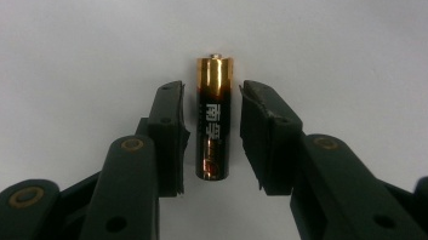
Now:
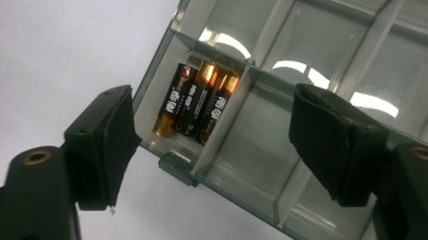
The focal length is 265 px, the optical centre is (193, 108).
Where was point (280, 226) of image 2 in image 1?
out of view
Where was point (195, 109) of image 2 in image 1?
moved
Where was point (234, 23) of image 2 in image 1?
out of view
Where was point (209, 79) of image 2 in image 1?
moved
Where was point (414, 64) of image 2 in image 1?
out of view
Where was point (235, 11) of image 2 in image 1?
out of view
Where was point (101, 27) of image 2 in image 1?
out of view
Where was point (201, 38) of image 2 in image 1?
out of view
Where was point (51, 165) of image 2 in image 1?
on the gripper
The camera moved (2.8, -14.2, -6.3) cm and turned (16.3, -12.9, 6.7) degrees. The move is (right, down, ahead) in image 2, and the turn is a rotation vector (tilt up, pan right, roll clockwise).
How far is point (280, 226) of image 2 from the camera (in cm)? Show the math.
Same point in image 1: out of view, so can't triangulate
Depth by eye: about 12.3 cm
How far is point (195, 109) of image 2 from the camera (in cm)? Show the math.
Same point in image 1: it moved, so can't triangulate
Depth by eye: about 16.2 cm
